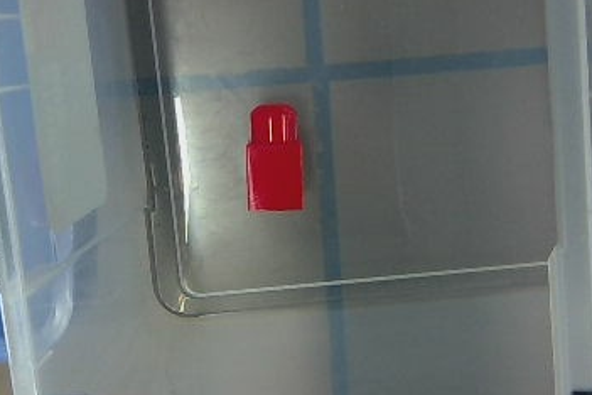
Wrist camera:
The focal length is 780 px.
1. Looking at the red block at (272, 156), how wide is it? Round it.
3 centimeters
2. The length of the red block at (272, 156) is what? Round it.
6 centimeters
